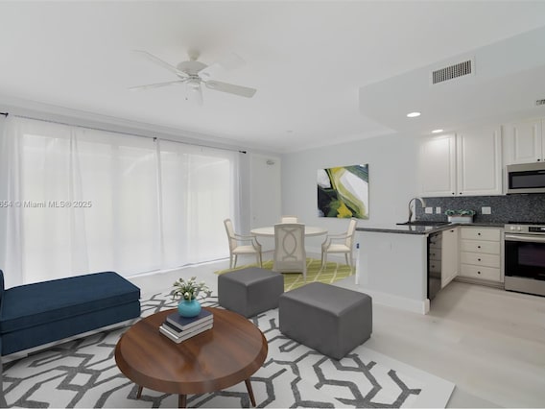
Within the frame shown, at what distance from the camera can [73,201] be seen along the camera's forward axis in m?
3.92

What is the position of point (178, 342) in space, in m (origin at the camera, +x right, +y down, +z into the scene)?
(-0.59, 0.86, 1.69)

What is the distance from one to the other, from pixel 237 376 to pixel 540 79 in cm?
338

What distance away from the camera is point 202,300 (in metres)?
3.35

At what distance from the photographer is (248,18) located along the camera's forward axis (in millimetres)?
2018

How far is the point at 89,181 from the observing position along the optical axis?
4.09 m

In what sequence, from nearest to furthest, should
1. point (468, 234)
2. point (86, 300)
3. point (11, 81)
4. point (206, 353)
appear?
point (206, 353)
point (86, 300)
point (11, 81)
point (468, 234)

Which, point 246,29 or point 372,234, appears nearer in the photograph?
point 246,29

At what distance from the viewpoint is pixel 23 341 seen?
2.05 m

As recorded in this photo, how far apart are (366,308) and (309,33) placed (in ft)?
7.72

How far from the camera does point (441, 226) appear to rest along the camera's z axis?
3552 mm

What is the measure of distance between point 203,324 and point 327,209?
4.67 meters

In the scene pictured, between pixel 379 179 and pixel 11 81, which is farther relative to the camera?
pixel 379 179

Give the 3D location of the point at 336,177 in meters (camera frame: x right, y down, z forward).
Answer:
(1.41, -0.60, 5.92)

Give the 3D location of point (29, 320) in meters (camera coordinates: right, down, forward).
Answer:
(-1.86, 0.89, 2.07)

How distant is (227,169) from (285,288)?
123 inches

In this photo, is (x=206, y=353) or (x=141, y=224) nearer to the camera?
(x=206, y=353)

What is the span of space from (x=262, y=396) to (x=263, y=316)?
3.95 feet

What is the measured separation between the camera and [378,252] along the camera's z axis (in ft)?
10.6

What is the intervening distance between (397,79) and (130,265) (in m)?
4.70

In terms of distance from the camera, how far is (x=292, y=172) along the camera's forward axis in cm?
692

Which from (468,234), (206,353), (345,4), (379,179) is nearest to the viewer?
(206,353)

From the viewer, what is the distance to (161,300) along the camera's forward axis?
132 inches
